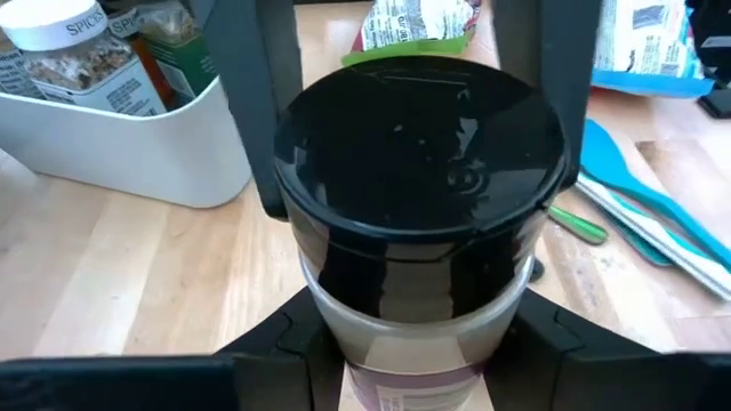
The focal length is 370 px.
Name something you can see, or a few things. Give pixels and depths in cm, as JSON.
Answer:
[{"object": "black lid", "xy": [423, 136], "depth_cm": 5.6}]

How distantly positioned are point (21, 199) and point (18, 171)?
0.100 feet

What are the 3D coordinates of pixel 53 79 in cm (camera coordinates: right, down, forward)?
(-16.7, -6.9, 19.3)

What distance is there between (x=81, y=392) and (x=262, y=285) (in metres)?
0.176

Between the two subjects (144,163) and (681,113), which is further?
(681,113)

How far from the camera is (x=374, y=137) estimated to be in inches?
2.22

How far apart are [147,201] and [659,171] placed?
0.348 metres

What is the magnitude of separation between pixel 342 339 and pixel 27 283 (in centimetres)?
23.8

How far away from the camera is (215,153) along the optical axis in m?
0.206

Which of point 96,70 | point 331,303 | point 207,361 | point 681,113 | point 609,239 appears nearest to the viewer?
point 207,361

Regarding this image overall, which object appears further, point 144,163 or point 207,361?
point 144,163

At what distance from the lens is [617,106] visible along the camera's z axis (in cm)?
29.5

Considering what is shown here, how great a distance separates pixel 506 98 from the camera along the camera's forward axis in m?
0.060

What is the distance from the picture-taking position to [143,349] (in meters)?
0.188

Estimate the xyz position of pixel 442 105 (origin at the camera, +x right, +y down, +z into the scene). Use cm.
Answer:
(1.2, -1.7, 6.0)

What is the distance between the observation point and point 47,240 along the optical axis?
230 millimetres

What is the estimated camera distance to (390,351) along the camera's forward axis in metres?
0.063

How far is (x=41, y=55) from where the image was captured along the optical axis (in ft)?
0.606
